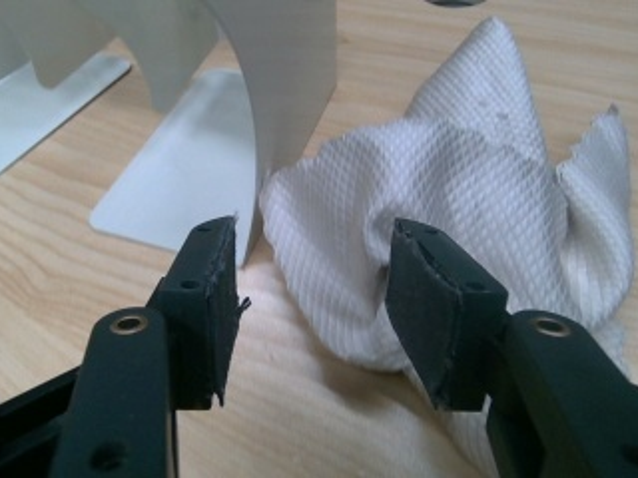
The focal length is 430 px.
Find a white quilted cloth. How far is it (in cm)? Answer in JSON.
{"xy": [447, 168], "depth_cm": 14.3}
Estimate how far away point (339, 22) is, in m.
0.302
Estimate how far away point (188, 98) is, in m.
0.264
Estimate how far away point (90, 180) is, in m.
0.228
